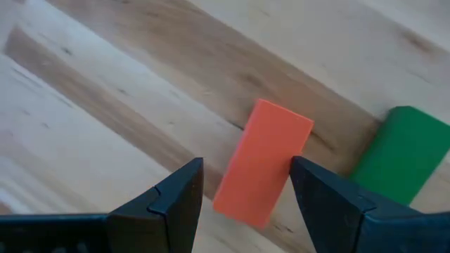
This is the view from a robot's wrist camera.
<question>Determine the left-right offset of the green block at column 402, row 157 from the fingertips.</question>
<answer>72 millimetres right</answer>
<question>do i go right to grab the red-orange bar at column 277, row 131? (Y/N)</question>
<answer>Y</answer>
